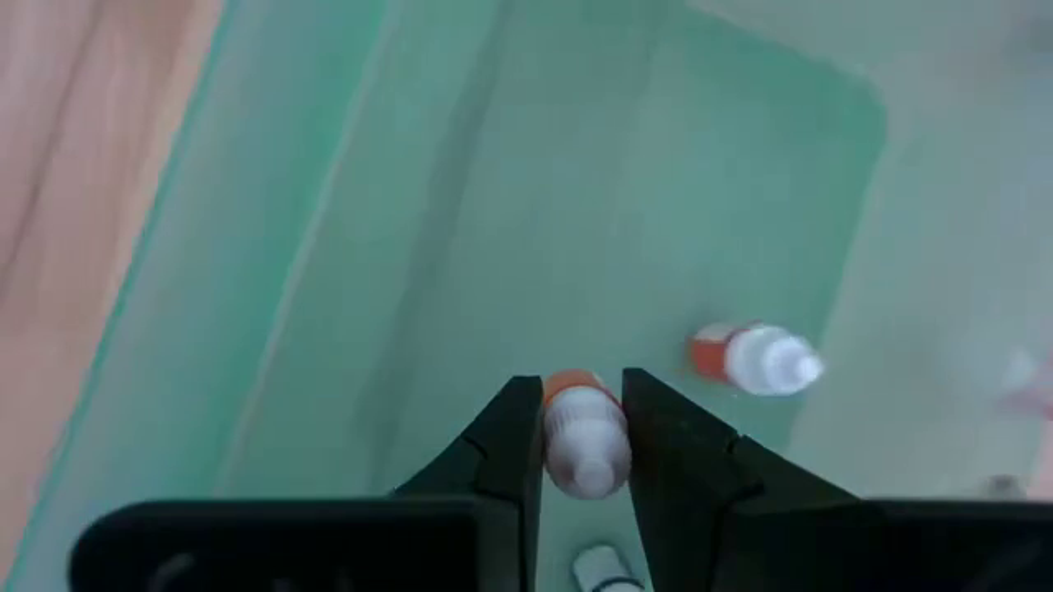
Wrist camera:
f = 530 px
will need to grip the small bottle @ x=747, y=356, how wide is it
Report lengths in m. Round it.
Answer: 0.02 metres wide.
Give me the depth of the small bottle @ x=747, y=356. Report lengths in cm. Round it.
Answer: Around 14 centimetres.
